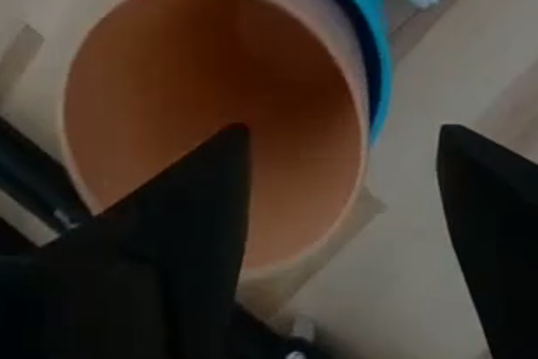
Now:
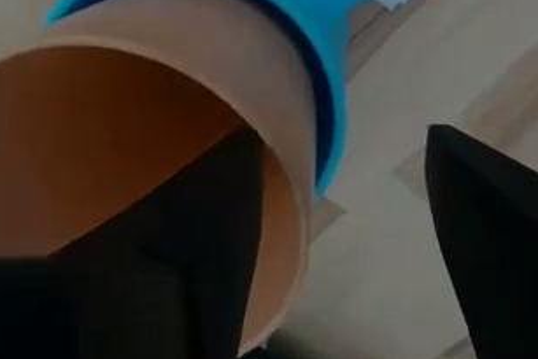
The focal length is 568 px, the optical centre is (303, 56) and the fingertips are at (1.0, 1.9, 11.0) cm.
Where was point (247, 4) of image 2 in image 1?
out of view
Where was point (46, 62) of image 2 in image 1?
[139, 25]
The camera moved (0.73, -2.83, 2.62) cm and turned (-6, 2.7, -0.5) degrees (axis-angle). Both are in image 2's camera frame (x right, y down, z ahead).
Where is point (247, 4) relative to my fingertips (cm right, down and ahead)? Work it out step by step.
Same point in image 1: out of view, so can't triangulate
Depth ≈ 14.2 cm
Right of the camera = (x - centre x) × depth / focal length = (247 - 303) × 14.2 / 568 = -1.4 cm
Down from the camera = (y - centre y) × depth / focal length = (4 - 56) × 14.2 / 568 = -1.3 cm
Offset = (right, down, depth) - fingertips = (-1.4, -1.3, 14.2) - (1.0, 1.9, 11.0) = (-2.4, -3.2, 3.2) cm
Between the fingers? no
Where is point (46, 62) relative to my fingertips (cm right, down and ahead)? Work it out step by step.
Same point in image 1: (139, 25)
Lens distortion: small
Without the rotation = (139, 25) rotated by (6, -2.7, 0.5) degrees = (108, -38)
Parallax in y = -38 - 62 = -100 px
Pixels from centre = -38 - 56 = -94 px
Depth = (focal length × move down - pixels from centre × move ahead) / parallax = (568 × (-2.83) - (-94) × 2.62) / (-100) = (-1607.44 - (-246.28)) / (-100) = -1361.16 / (-100) = 13.6 cm
Right of the camera = (x - centre x) × depth / focal length = (46 - 303) × 13.6 / 568 = -6.2 cm
Down from the camera = (y - centre y) × depth / focal length = (62 - 56) × 13.6 / 568 = 0.1 cm
Offset = (right, down, depth) - fingertips = (-6.2, 0.1, 13.6) - (1.0, 1.9, 11.0) = (-7.2, -1.8, 2.6) cm
Between the fingers? no
